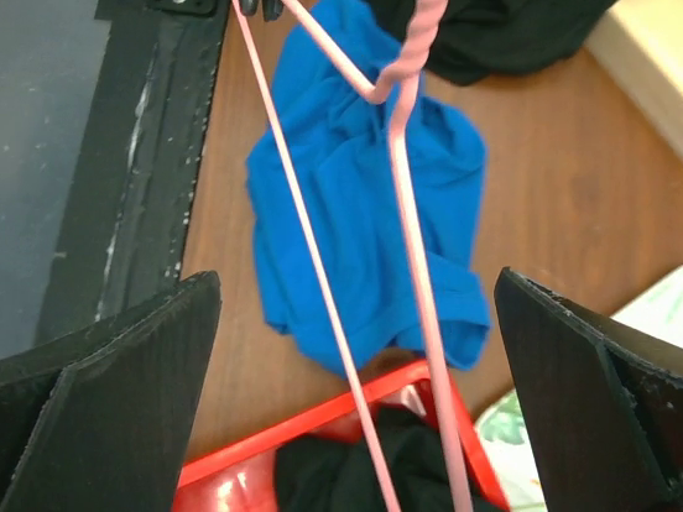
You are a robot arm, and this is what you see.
- Is the red tray @ x=229, y=480 neither right of the centre nor in the exact middle of the photo?
- Yes
- If every pixel's y were replaced by height minus y, which side would the red tray @ x=229, y=480 land on, right or left?
- Left
